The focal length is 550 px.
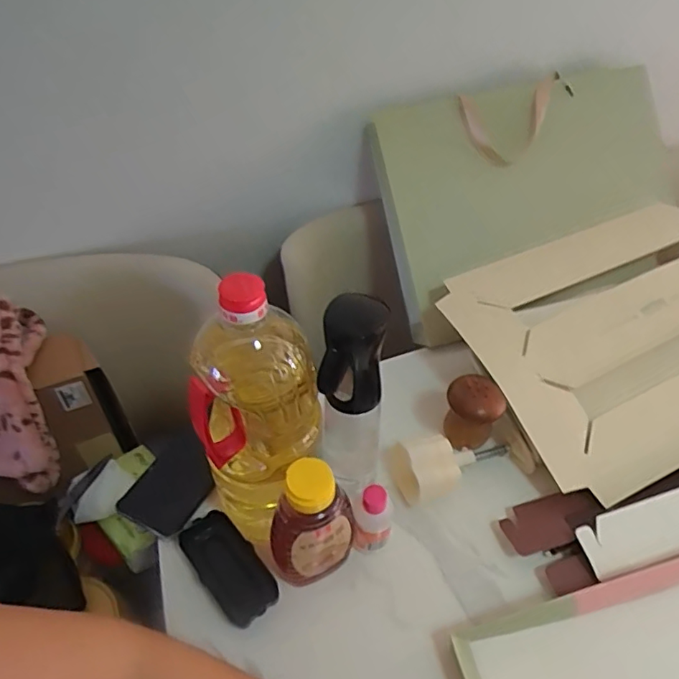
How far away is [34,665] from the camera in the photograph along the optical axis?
1.010 feet

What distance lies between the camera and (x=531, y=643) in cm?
55.9

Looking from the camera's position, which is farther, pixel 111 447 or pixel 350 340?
pixel 111 447

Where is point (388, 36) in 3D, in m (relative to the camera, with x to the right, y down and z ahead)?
(0.053, -0.328, 0.595)

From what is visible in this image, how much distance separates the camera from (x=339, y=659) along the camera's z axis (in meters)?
0.484

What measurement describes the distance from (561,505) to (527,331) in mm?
194

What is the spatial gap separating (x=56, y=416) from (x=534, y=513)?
0.569 metres

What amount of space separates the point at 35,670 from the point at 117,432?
44.3 cm

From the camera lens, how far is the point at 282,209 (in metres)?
1.029

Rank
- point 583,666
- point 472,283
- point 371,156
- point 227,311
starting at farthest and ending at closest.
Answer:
point 371,156
point 472,283
point 583,666
point 227,311

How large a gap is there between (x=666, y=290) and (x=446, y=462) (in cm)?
33.5

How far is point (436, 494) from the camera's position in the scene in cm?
58.2

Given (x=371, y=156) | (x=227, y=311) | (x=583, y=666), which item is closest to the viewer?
(x=227, y=311)

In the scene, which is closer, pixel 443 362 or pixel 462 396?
pixel 462 396

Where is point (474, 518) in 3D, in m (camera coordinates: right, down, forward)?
(0.142, 0.187, 0.573)

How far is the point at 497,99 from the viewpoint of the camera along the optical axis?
0.753 meters

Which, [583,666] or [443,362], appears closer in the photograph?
[583,666]

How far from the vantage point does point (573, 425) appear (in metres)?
0.584

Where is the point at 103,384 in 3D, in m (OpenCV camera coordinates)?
(-0.294, 0.056, 0.682)

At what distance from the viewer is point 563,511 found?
555 millimetres

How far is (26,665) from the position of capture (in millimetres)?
306

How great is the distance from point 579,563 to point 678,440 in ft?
0.575

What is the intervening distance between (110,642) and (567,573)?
0.407 metres
